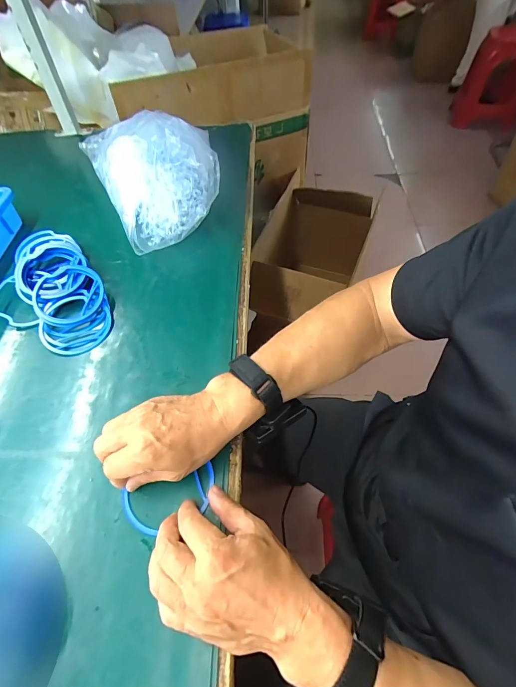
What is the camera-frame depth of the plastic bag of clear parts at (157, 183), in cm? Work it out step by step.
Edges: (133, 115), (192, 232)
Actual span across the line of sight: about 21.5 cm
Span in pixels = sqrt((192 - 133)^2 + (232 - 115)^2) = 131 px
Focal length: about 350 px
Distance = focal length * actual span / span in pixels = 350 * 21.5 / 131 = 57.4 cm
